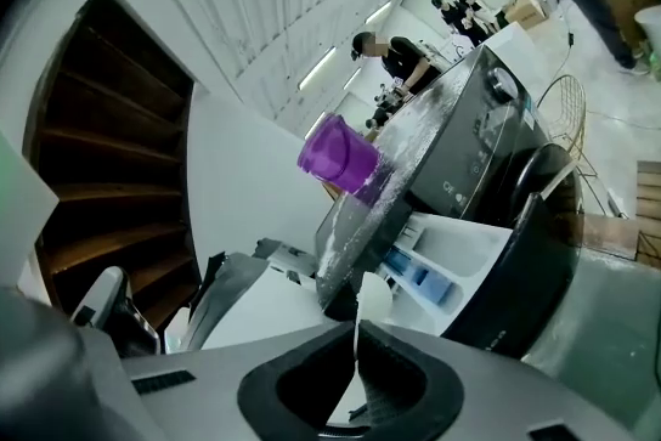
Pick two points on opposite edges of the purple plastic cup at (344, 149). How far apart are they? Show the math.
True size ≈ 14.3 cm
Edges: (321, 179), (357, 133)
Size in the image = √((357 - 321)² + (179 - 133)²) = 58 px
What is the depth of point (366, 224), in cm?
28.0
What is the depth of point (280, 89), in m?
2.759
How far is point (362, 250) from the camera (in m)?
0.244
